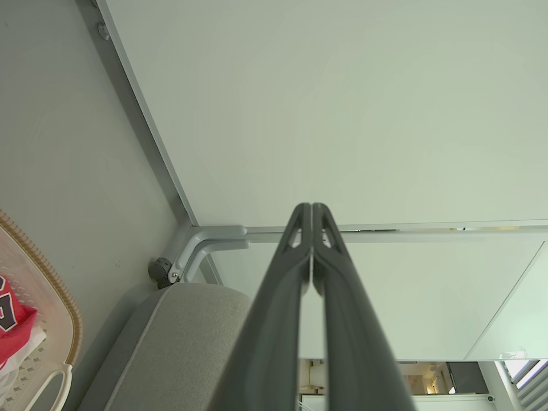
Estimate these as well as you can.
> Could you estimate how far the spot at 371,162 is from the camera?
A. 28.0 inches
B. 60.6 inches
A.
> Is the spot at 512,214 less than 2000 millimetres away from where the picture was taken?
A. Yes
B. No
A.
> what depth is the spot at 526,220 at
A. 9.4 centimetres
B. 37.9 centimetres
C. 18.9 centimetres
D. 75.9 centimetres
D.
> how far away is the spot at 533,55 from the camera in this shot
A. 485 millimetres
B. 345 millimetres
A.
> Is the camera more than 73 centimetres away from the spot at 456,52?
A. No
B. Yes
A.
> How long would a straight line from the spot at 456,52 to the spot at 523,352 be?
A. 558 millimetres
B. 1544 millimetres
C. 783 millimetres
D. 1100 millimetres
B.
